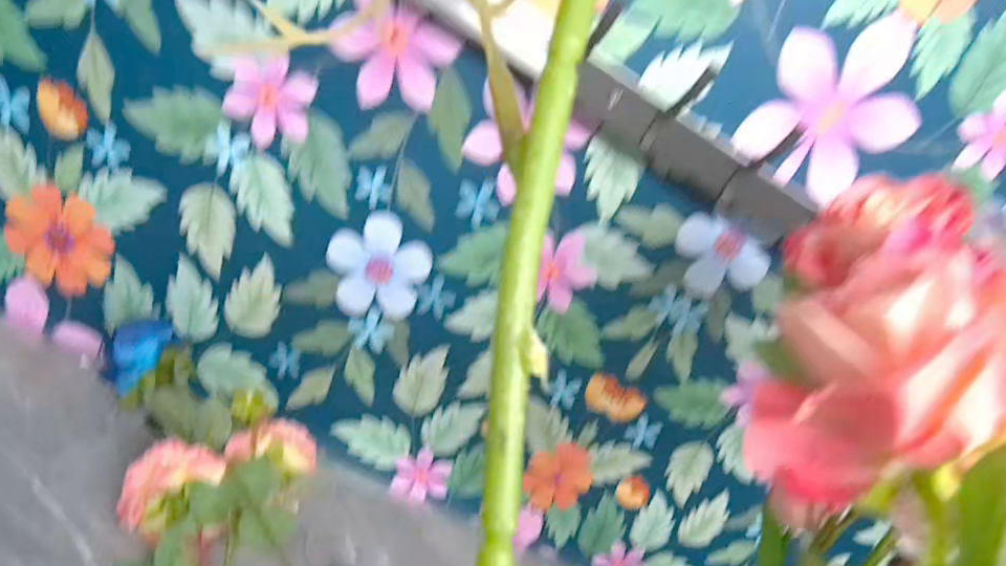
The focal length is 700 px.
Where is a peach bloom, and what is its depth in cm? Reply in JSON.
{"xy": [177, 462], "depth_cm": 48.9}
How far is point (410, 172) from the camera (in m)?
0.555
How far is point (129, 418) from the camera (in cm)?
57.2
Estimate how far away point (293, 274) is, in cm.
59.6
